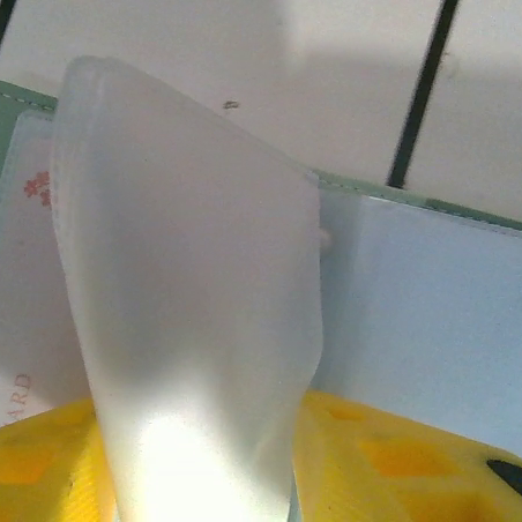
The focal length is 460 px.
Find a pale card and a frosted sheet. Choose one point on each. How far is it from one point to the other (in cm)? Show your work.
Pale card: pixel (0, 355), depth ~ 10.5 cm
Frosted sheet: pixel (189, 268), depth ~ 8.9 cm
Difference in the image plane ~ 4.8 cm
Depth difference = 10.5 - 8.9 = 1.6 cm
Straight-line distance = sqrt(difference in the image plane**2 + depth difference**2) = sqrt(4.8**2 + 1.6**2) = 5.1 cm
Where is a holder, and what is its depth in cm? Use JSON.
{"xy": [438, 303], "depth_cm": 10.4}
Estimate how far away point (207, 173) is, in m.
0.09
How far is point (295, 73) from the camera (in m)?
0.11
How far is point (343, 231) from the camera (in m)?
0.10
